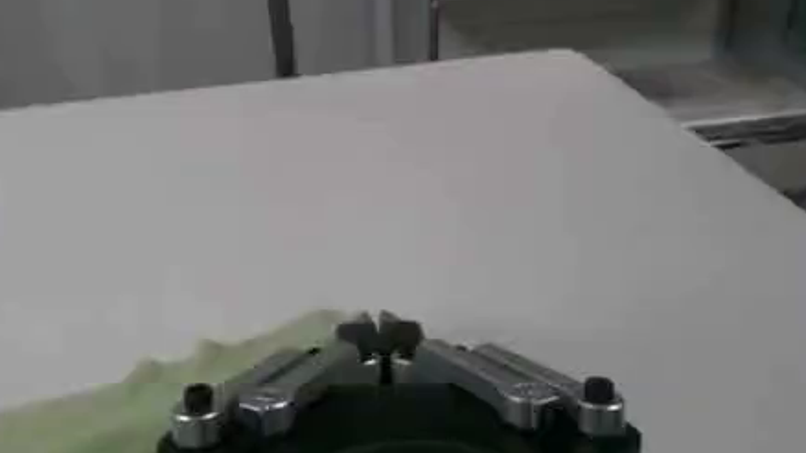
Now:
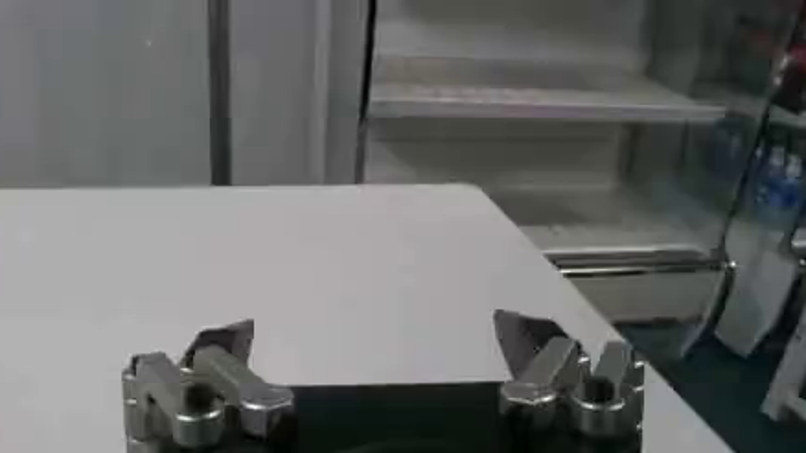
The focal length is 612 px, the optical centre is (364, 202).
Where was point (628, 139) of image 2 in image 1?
[728, 0]
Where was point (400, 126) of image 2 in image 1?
[469, 7]
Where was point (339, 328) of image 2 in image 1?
[446, 202]
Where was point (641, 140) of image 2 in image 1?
[743, 1]
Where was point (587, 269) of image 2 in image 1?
hidden
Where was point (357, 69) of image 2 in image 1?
out of view
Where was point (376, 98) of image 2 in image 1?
out of view
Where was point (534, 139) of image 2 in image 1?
[620, 9]
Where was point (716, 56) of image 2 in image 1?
out of view
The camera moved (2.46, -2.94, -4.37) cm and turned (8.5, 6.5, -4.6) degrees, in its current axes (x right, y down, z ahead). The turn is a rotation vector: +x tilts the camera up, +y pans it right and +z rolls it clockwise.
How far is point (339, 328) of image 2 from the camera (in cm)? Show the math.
Same point in image 1: (446, 202)
Lens distortion: small
Without the rotation = (446, 202) rotated by (-8.5, -6.5, 4.6) degrees = (373, 297)
Shift in x = 373 - 339 = 34 px
Pixels from centre = 373 - 364 = 9 px
Depth = (focal length * move right - pixels from centre * move ahead) / shift = (612 * 2.46 - 9 * (-4.37)) / 34 = (1505.52 - (-39.33)) / 34 = 1544.85 / 34 = 45.4 cm
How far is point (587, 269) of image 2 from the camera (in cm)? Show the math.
Same point in image 1: hidden, so can't triangulate
Depth by eye ~ 143.1 cm
